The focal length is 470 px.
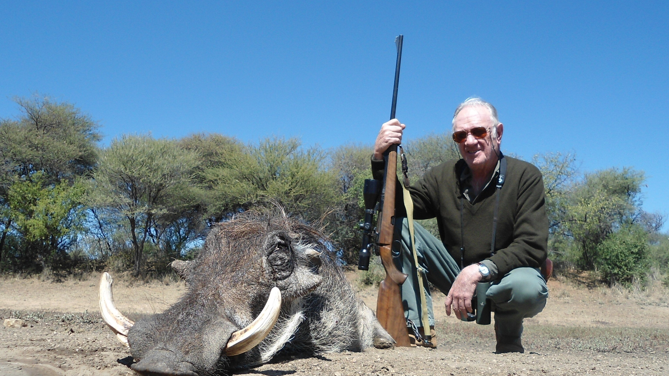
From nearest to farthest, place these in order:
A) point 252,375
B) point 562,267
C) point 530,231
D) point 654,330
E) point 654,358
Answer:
point 252,375
point 530,231
point 654,358
point 654,330
point 562,267

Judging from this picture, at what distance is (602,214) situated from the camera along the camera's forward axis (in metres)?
21.6

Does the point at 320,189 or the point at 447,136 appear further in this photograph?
the point at 447,136

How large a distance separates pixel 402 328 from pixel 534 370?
4.35 feet

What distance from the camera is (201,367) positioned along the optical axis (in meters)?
2.23

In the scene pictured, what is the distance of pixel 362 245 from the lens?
429 centimetres

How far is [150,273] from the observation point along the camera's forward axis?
54.4 ft

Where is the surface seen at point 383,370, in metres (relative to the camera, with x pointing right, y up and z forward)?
(0.31, -1.15, 2.92)

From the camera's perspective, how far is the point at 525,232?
12.2ft

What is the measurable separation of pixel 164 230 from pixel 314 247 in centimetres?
1626

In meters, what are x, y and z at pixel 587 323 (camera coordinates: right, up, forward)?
(6.72, -3.61, 12.54)

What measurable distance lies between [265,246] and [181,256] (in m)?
14.1

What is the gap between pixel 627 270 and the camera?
19.3m

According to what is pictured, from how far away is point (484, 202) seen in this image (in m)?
4.00

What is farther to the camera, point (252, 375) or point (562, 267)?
point (562, 267)

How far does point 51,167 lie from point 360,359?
799 inches

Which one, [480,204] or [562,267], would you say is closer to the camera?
[480,204]

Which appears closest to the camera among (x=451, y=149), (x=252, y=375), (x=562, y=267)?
(x=252, y=375)

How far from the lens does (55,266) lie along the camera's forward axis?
17696 mm

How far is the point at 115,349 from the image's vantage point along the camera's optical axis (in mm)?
3189

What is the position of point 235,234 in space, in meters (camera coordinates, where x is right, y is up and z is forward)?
(-0.76, -0.36, 3.60)

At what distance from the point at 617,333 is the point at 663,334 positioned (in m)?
0.69

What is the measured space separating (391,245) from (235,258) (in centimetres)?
157
